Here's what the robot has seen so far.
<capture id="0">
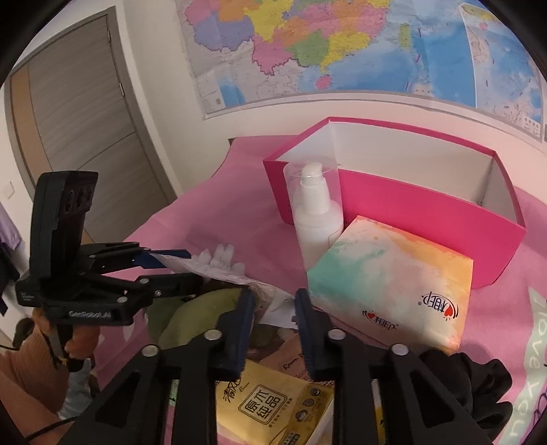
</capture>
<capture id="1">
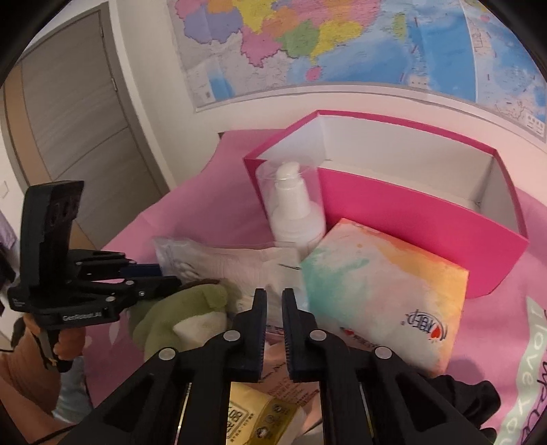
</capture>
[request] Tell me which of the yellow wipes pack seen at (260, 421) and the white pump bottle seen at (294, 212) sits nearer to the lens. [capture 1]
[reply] That's the yellow wipes pack.
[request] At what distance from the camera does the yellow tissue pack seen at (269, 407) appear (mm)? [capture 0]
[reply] Estimated at 90 millimeters.
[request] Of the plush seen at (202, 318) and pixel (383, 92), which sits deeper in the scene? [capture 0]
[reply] The farther one is pixel (383, 92).
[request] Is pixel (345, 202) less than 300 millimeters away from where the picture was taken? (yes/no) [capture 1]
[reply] yes
